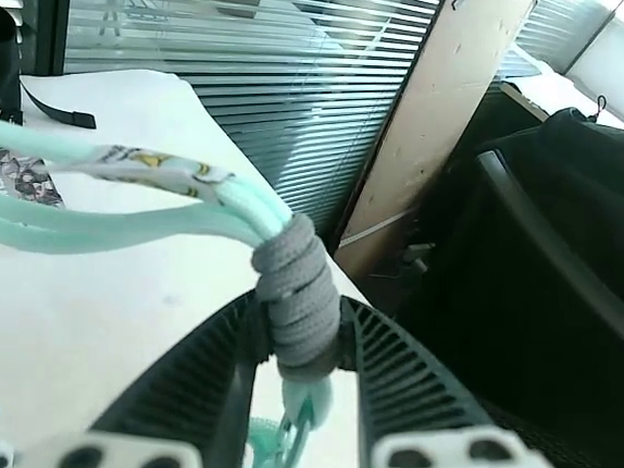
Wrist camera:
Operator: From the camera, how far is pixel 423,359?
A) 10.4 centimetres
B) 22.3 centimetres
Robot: A
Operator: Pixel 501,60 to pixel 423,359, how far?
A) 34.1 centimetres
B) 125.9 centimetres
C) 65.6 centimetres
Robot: B
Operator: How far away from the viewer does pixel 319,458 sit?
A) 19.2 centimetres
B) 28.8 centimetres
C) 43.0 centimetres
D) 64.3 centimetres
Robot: C
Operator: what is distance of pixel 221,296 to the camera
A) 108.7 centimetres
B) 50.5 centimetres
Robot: B
